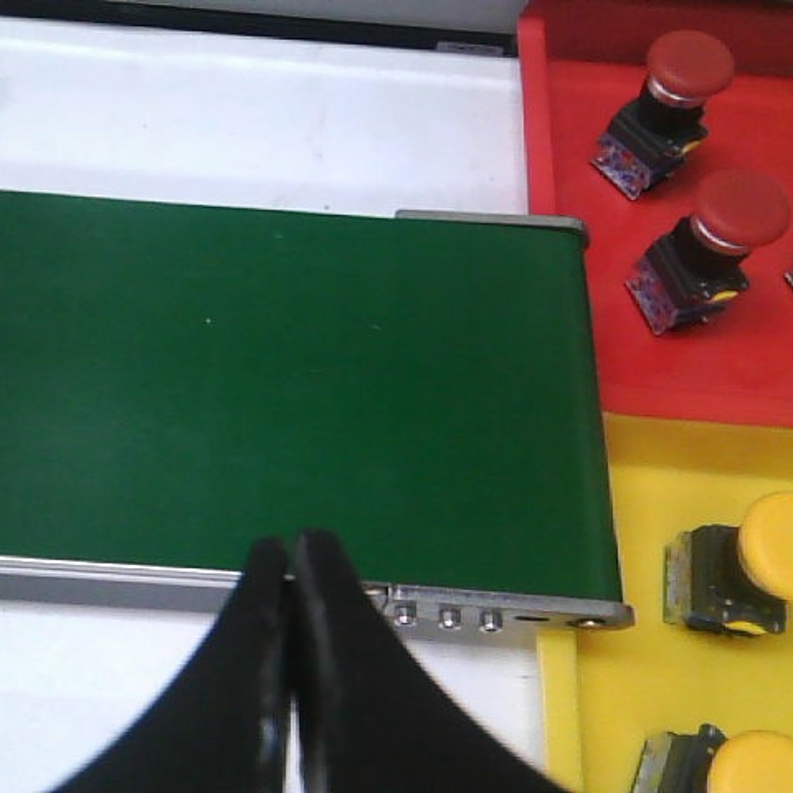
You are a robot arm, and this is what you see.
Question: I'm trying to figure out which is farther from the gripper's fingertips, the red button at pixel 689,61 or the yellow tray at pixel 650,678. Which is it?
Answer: red button

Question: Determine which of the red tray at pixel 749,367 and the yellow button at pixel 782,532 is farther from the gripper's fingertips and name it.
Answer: red tray

